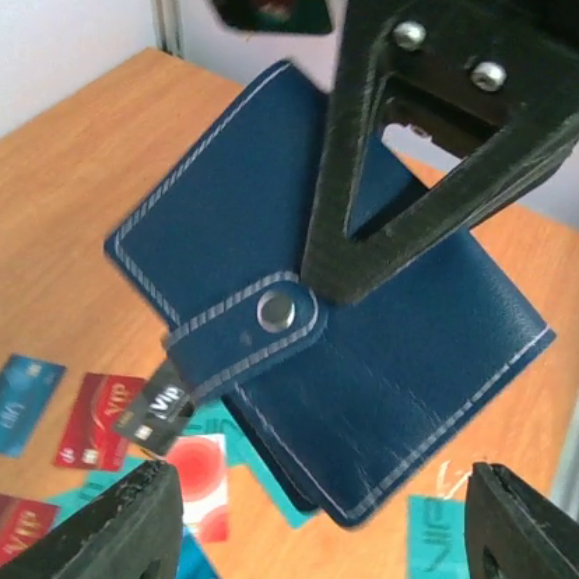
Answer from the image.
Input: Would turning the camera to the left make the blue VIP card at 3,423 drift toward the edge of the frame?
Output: No
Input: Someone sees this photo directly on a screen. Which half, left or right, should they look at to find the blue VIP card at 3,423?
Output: Left
